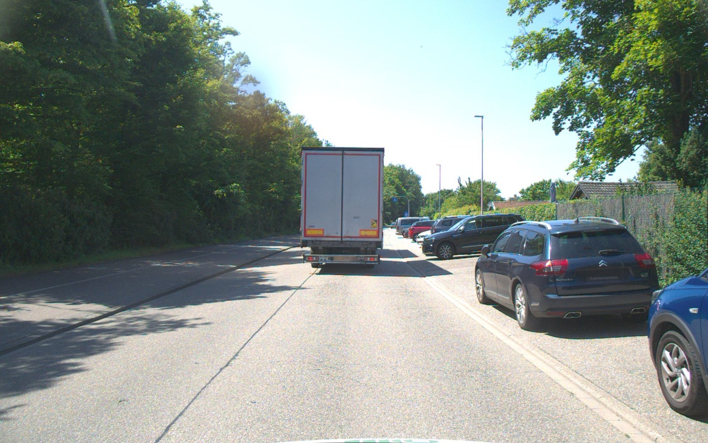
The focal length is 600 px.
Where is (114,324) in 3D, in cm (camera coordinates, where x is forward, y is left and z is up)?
(990, 407, -169)

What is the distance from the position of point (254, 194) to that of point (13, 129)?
37.2m

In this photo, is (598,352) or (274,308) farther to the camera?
(274,308)

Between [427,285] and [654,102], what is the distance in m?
9.29

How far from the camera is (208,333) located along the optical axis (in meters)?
8.47

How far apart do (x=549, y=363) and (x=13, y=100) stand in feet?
49.5

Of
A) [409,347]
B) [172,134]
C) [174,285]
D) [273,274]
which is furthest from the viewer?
[172,134]

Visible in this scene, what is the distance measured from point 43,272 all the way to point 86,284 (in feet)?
10.2

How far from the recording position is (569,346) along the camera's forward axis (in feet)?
24.1

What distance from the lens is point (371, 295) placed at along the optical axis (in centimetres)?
1270

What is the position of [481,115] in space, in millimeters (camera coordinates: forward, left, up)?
(41630, -8530, 6815)

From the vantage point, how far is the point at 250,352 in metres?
7.06

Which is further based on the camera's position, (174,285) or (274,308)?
(174,285)

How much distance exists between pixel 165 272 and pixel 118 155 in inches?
299

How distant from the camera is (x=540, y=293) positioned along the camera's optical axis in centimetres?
814

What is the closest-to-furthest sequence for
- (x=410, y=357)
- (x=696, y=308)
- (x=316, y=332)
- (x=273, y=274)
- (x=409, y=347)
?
(x=696, y=308) < (x=410, y=357) < (x=409, y=347) < (x=316, y=332) < (x=273, y=274)

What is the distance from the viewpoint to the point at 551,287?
782 cm

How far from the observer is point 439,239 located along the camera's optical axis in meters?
24.3

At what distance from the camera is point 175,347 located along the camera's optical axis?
747 centimetres

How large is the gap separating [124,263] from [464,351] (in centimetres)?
1721

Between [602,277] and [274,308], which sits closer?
[602,277]

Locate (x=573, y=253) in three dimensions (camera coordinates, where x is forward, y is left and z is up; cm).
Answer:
(792, -284, -45)

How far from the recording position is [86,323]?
392 inches
